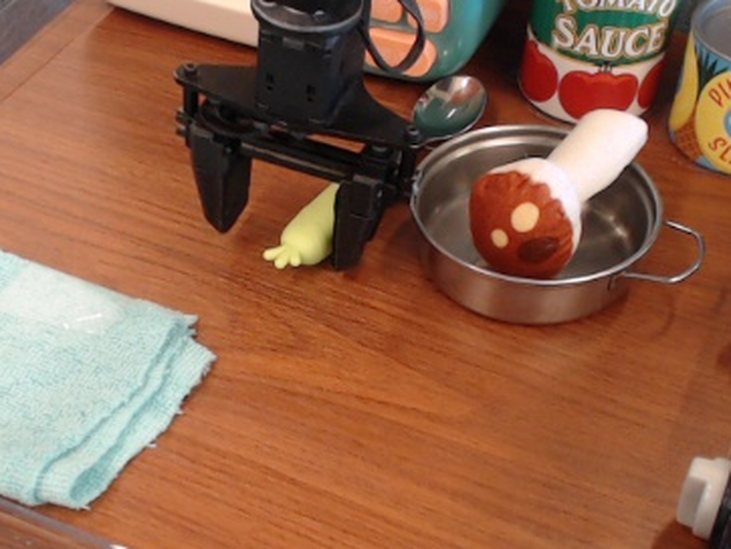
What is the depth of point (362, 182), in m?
0.466
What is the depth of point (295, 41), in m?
0.439
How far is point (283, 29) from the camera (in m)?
0.427
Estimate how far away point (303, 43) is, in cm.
43.8
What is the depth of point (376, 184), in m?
0.464
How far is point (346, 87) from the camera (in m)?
0.472
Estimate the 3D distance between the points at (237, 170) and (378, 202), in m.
0.070
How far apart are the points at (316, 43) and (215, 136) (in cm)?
6.5
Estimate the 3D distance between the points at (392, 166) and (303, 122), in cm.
3.9
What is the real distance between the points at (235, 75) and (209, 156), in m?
0.033
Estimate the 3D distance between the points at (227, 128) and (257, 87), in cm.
3.1
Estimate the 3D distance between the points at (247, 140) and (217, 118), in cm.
1.5
